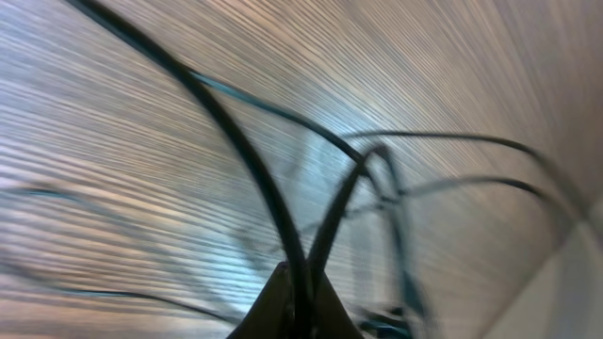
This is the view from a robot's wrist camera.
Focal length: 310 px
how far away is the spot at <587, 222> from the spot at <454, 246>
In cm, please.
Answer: The segment joining the spot at <454, 246> and the spot at <587, 222> has a length of 53.6 cm.
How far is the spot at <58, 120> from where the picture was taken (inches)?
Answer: The spot at <58, 120> appears at a camera distance of 6.6 in.
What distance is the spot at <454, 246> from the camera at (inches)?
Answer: The depth of the spot at <454, 246> is 18.7 in.
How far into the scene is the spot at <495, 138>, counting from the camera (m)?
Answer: From where the picture was taken, the spot at <495, 138> is about 0.391 m away.
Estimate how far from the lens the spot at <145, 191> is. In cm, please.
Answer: Measured from the camera, the spot at <145, 191> is 20.8 cm away.
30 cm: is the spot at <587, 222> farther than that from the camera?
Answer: yes
